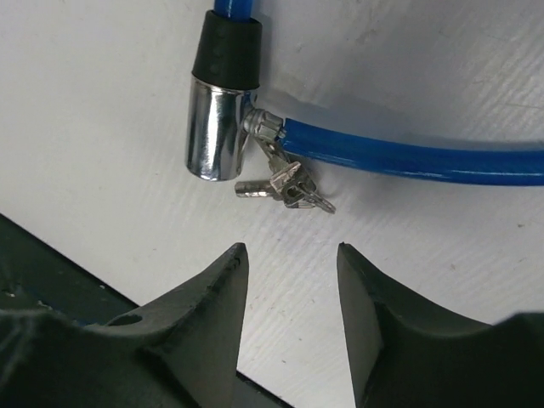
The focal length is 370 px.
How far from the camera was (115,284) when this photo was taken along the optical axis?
0.266 m

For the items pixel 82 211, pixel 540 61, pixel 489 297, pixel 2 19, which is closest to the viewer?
pixel 540 61

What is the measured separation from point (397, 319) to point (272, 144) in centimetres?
9.3

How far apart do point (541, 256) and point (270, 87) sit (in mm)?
127

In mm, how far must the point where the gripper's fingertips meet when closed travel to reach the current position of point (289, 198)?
26

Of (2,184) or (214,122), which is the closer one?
(214,122)

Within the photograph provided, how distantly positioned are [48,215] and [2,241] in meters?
0.068

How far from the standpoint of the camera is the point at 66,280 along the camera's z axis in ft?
0.946

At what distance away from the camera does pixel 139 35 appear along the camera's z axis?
15.5cm

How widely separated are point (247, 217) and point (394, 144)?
0.274ft

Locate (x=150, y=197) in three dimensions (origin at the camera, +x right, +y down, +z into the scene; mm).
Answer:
(-66, -3, 205)

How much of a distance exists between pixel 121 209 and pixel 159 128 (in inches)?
2.63

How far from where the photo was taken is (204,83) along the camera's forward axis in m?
0.130

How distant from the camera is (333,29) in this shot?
125mm

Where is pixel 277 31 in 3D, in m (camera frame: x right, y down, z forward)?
(0.002, -0.062, 0.133)

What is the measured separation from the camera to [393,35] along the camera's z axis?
4.68 inches

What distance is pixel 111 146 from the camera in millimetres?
196

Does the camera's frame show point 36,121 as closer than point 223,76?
No

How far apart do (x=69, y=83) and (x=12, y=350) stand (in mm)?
182

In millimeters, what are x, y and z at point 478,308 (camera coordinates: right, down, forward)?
(95, 48, 162)

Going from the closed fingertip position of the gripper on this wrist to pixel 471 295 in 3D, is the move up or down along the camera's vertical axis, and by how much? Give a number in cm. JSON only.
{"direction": "down", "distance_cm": 2.2}

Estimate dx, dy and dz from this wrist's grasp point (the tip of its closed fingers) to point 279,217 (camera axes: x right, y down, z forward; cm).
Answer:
(-0.5, -1.3, 3.0)

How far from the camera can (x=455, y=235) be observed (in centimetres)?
14.8

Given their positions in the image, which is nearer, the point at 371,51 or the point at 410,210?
the point at 371,51

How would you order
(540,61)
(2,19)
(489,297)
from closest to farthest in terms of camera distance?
(540,61) → (489,297) → (2,19)

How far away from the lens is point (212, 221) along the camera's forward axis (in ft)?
0.646

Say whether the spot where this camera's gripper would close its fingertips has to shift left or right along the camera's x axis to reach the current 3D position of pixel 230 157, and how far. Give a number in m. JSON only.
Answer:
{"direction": "left", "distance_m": 0.025}
